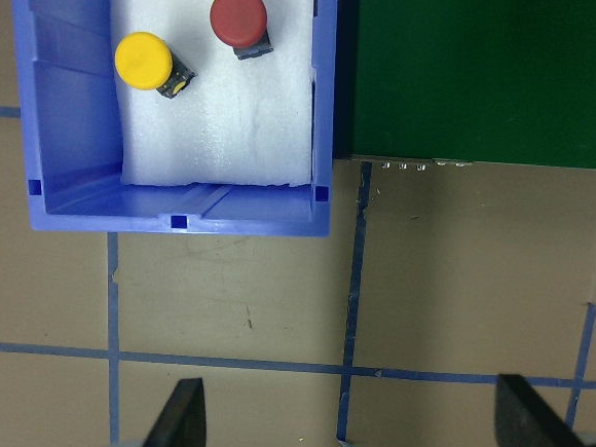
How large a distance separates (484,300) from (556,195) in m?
0.122

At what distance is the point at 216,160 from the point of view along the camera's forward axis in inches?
16.36

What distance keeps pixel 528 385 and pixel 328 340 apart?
36.4cm

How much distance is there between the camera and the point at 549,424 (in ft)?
0.370

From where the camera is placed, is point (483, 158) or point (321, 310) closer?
point (483, 158)

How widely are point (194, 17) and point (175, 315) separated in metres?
0.282

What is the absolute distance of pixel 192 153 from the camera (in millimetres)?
414

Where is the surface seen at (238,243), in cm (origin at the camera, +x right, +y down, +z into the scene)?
(-5.8, 1.9, 46.8)

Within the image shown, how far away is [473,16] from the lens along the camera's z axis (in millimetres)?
351

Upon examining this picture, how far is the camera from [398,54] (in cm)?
35.8

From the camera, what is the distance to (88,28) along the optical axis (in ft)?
1.207

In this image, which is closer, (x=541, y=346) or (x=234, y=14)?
(x=234, y=14)

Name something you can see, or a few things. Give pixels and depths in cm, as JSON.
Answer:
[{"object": "red button", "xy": [236, 16], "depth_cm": 31.8}, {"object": "yellow button", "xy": [143, 60], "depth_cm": 32.6}]

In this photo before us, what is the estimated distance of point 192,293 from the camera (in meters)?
0.481

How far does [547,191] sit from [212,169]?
1.030 ft

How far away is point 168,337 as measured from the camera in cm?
49.2

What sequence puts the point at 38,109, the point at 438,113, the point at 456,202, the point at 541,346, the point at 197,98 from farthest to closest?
the point at 541,346 > the point at 456,202 > the point at 197,98 > the point at 438,113 > the point at 38,109

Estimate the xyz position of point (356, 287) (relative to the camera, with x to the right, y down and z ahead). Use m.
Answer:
(0.058, 0.063, 0.474)
